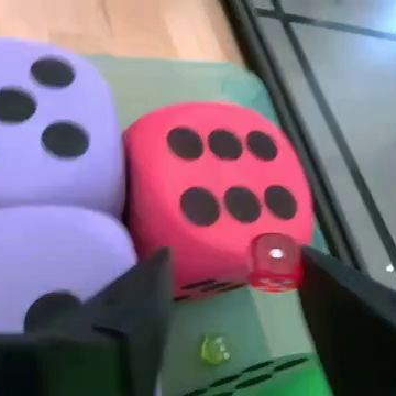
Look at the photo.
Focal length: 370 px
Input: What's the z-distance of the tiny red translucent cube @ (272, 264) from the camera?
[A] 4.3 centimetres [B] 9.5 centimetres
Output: [B]
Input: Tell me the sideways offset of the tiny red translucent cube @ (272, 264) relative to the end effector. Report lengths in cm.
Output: Right by 0.9 centimetres.
